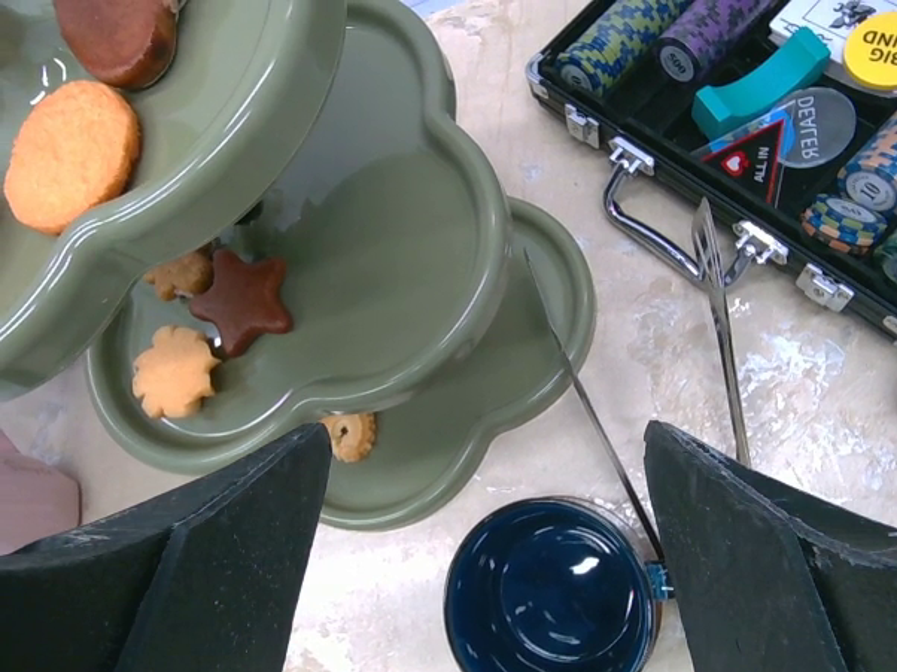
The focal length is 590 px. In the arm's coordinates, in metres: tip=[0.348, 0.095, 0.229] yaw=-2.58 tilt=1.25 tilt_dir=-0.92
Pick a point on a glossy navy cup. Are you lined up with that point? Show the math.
Glossy navy cup: at (555, 599)
Going straight down, the gripper lands at: (559, 500)
Error right in the image ≈ -0.015 m
Error up in the image ≈ -0.043 m
Image right, in the arm's axes = (cos(yaw), sin(yaw)) = (cos(-2.58), sin(-2.58)) = (-0.846, -0.533)
Image up, in the arm's axes = (-sin(yaw), cos(yaw)) = (0.533, -0.846)
Move = error right · image right + error up · image up = -0.015 · (-0.846, -0.533) + (-0.043) · (0.533, -0.846) = (-0.010, 0.044) m
Target = tip + move = (0.348, 0.095) + (-0.010, 0.044) = (0.338, 0.139) m
Distance to move = √((-0.010)² + 0.044²) = 0.045 m
Lined up (within 0.02 m)? 0.045 ≥ 0.02, so no
